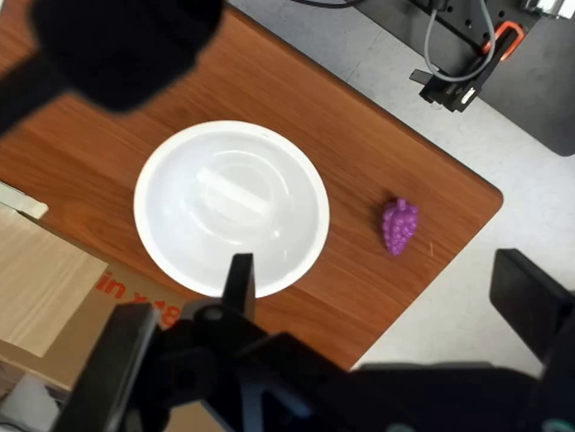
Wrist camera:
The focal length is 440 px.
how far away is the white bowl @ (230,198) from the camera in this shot Approx. 54 cm.
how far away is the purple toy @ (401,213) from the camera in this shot Approx. 51 cm.
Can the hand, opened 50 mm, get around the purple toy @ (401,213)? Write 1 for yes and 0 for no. 1
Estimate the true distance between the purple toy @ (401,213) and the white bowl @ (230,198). Approx. 21 cm.
